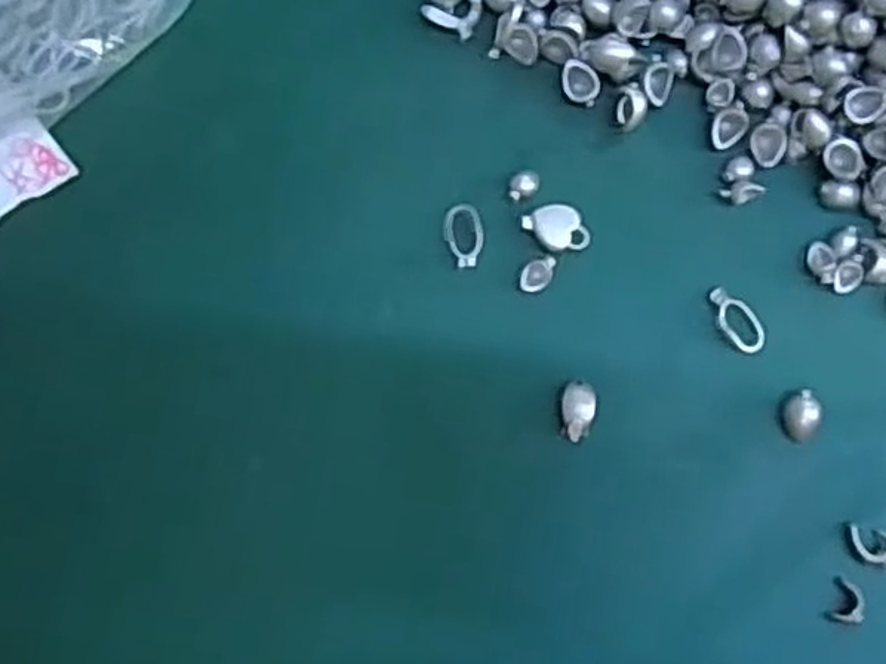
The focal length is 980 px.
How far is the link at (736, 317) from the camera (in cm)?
26.9
